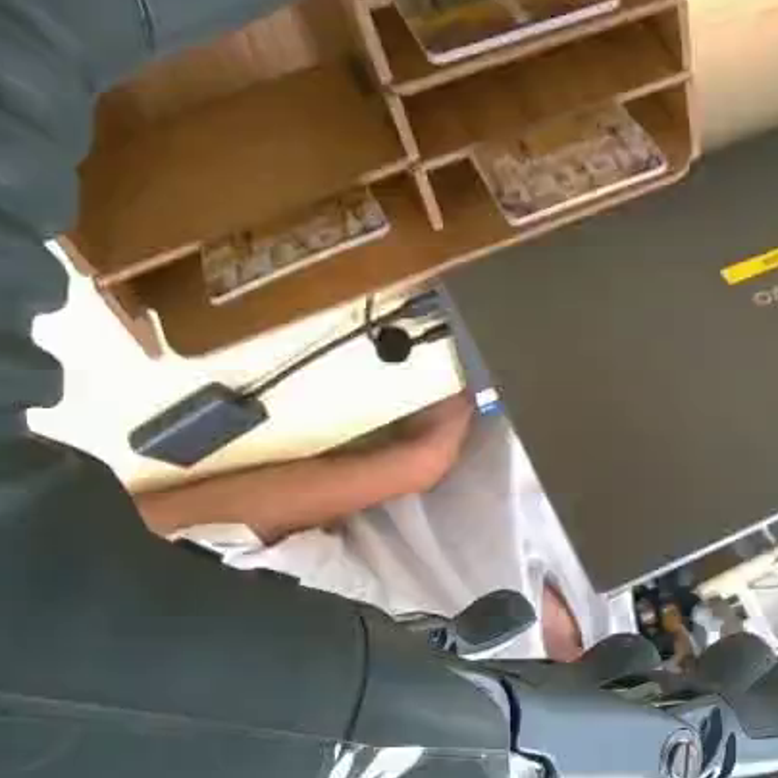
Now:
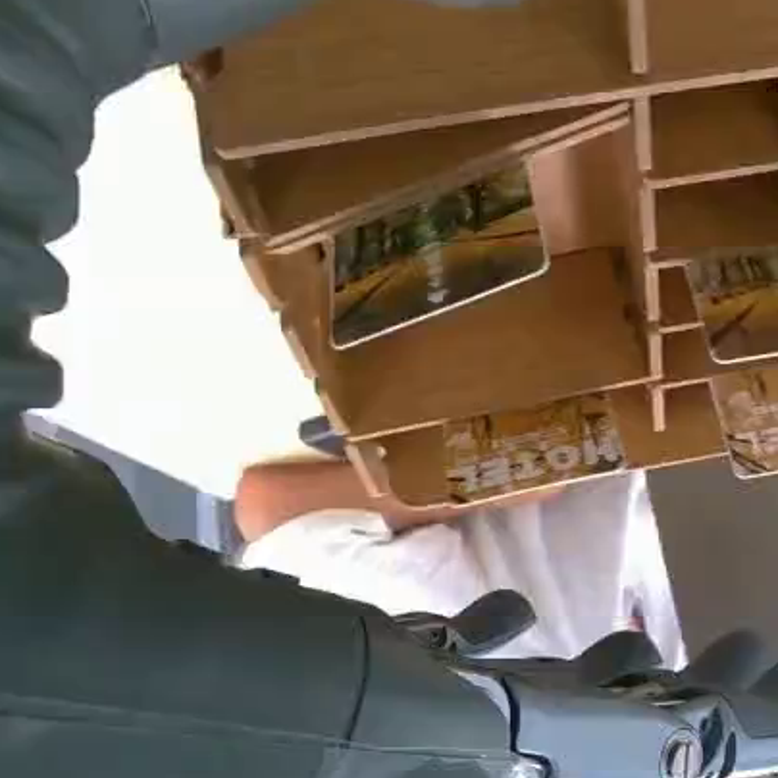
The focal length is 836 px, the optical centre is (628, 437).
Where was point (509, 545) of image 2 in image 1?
[397, 544]
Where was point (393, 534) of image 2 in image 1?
[265, 544]
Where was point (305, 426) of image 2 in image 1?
[137, 434]
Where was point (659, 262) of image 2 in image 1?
[369, 3]
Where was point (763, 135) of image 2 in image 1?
out of view
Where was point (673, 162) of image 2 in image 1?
out of view
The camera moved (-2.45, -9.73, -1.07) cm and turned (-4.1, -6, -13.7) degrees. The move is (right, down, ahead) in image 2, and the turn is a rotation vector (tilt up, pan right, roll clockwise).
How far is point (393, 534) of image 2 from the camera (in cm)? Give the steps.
Same point in image 1: (265, 544)
Lens distortion: small
Corrected for the turn = (265, 544) rotated by (4.1, 6, 13.7) degrees = (358, 406)
Disparity in y = 406 - 534 = -128 px
Pixels from centre = 406 - 437 = -31 px
Depth = (focal length * move down - pixels from centre * move ahead) / disparity = (836 * (-9.73) - (-31) * (-1.07)) / (-128) = (-8134.28 - 33.17) / (-128) = -8167.45 / (-128) = 63.8 cm
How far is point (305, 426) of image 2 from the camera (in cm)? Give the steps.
Same point in image 1: (137, 434)
Lens distortion: small
Corrected for the turn = (137, 434) rotated by (4.1, 6, 13.7) degrees = (265, 275)
Disparity in y = 275 - 426 = -151 px
Pixels from centre = 275 - 437 = -162 px
Depth = (focal length * move down - pixels from centre * move ahead) / disparity = (836 * (-9.73) - (-162) * (-1.07)) / (-151) = (-8134.28 - 173.34) / (-151) = -8307.62 / (-151) = 55.0 cm
